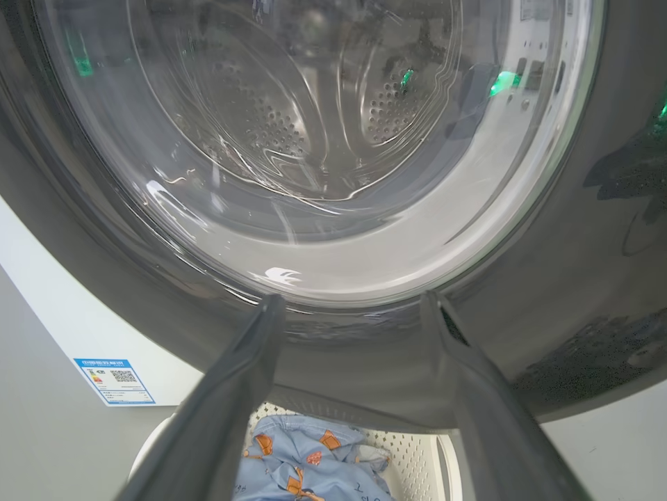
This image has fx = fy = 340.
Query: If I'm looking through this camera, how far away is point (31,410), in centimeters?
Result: 51.6 cm
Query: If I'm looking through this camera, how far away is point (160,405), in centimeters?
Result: 49.8 cm
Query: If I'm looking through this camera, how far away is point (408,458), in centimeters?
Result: 41.2 cm
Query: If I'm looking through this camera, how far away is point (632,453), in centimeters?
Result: 45.6 cm
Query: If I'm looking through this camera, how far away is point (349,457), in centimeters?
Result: 41.3 cm
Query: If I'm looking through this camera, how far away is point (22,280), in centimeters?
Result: 35.5 cm
